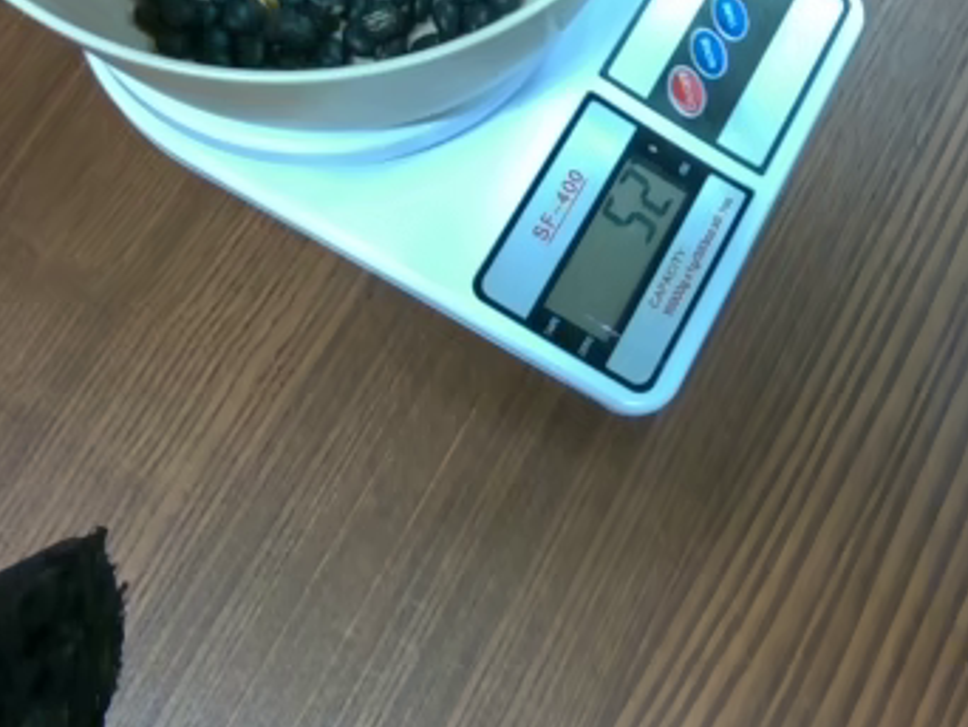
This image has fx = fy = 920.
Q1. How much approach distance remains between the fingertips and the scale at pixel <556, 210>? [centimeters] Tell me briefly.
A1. 16.4 cm more.

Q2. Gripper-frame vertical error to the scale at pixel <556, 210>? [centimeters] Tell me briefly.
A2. It's 2.4 cm down.

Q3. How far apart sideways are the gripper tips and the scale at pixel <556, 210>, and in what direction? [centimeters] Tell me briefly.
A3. Should be 0.3 cm left.

